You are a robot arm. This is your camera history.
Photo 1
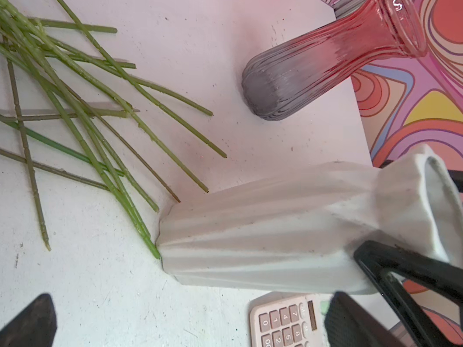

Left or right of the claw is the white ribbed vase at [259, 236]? right
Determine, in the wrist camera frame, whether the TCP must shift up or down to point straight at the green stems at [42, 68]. up
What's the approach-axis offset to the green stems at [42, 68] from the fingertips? around 8.8 inches
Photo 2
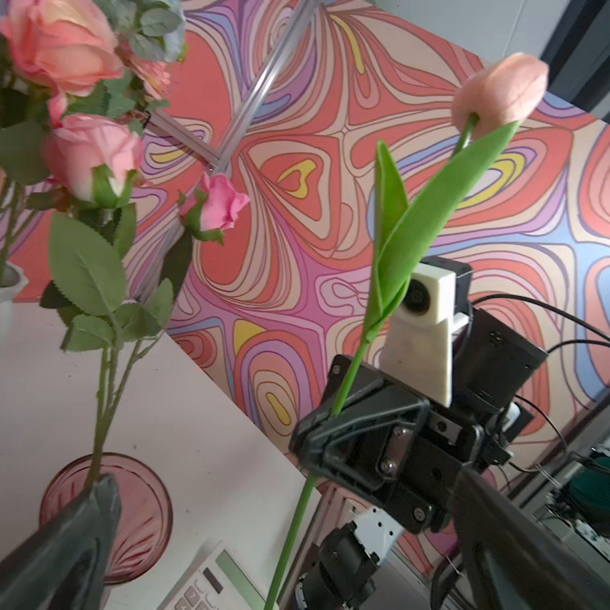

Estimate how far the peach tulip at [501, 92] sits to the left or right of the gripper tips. right by 4.1 inches
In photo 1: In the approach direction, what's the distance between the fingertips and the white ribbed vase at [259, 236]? around 3.5 inches
